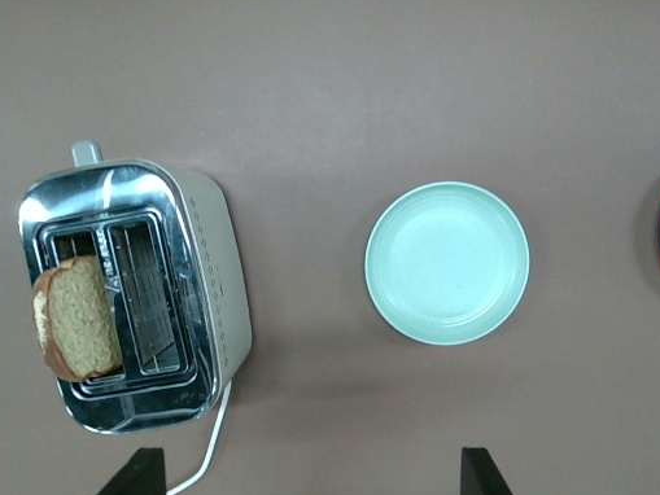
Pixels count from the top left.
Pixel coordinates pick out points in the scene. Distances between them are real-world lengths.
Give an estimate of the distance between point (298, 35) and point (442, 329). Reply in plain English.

distance from point (298, 35) to point (442, 329) is roughly 39.6cm

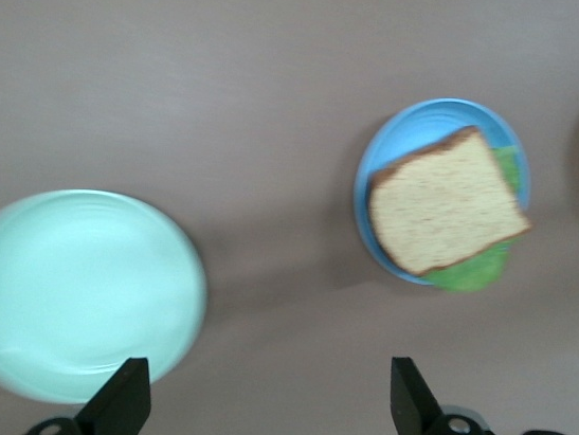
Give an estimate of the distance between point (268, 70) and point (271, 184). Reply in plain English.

distance from point (268, 70) to point (271, 184) is roughly 11.1cm

